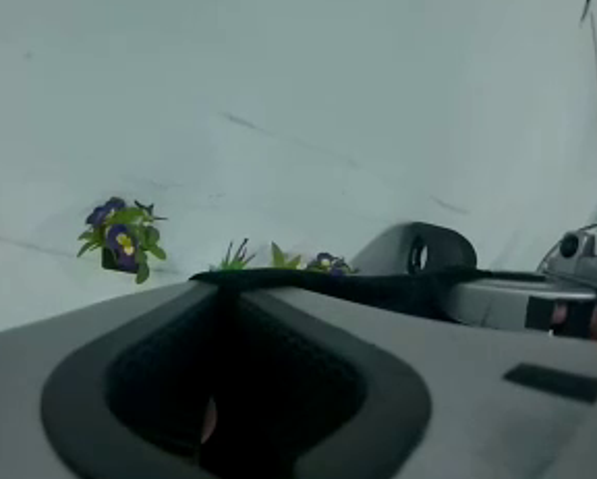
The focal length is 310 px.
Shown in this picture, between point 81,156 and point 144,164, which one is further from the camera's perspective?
point 144,164

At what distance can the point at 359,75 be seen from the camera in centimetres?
50.1

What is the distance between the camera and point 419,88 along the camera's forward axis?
0.601m

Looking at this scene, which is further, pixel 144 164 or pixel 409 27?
pixel 409 27

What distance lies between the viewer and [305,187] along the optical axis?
0.600 meters

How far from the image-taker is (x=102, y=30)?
261 millimetres

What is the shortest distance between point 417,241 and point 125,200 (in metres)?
0.766

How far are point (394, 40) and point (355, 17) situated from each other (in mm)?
108

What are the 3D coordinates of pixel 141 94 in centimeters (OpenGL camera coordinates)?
(-20.1, 18.0, -33.9)

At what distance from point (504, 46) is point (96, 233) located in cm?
102.5

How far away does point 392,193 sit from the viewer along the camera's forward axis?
76.5 centimetres

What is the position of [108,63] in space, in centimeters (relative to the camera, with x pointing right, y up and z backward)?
(-22.9, 20.5, -29.1)

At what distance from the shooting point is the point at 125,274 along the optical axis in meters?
0.408

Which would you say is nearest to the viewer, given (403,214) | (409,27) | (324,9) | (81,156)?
(81,156)

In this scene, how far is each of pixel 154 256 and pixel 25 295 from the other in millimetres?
191

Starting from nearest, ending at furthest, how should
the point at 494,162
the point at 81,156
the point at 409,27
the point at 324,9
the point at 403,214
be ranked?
the point at 81,156 < the point at 324,9 < the point at 409,27 < the point at 403,214 < the point at 494,162

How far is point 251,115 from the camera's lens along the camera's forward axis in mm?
443

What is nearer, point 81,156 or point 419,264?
point 81,156

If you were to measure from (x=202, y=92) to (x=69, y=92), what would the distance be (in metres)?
0.180

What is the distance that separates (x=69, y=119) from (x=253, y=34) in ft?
0.924

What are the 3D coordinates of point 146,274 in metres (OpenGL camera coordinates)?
(-0.209, -0.059, -0.422)

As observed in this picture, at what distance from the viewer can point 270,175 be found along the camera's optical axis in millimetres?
536

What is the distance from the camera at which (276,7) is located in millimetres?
352
